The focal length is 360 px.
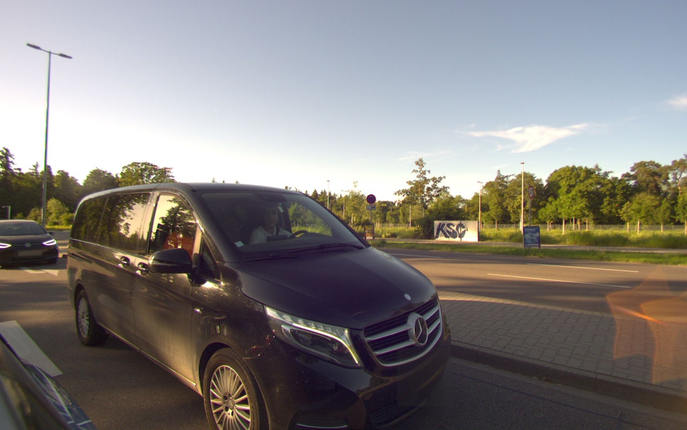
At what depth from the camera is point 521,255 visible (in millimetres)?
15451

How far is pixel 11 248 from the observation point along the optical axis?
11752mm

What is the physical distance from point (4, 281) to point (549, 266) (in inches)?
607

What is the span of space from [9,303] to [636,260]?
18016 millimetres

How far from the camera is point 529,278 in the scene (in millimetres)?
8672

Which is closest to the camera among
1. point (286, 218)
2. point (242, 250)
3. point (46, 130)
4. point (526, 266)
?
point (286, 218)

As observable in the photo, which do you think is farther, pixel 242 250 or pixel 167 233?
pixel 242 250

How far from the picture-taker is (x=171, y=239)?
3.50 meters

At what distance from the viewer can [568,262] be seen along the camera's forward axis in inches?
508

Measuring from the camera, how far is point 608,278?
8664 mm

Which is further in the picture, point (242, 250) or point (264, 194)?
point (242, 250)

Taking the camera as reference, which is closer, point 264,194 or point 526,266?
point 264,194

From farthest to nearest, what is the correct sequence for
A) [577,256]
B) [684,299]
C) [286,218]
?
1. [577,256]
2. [684,299]
3. [286,218]

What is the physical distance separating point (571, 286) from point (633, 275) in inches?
130

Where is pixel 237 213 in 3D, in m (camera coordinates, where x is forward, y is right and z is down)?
(4.12, -1.16, 0.00)

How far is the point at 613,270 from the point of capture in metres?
10.1

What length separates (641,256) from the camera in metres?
13.7

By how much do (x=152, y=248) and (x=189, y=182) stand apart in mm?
719

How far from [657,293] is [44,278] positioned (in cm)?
1419

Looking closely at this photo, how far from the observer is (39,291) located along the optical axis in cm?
776

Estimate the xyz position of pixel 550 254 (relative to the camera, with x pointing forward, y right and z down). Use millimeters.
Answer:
(14849, 8832, 1628)

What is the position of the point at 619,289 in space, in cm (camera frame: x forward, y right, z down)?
(724, 570, 149)

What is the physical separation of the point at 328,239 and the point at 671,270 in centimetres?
1214
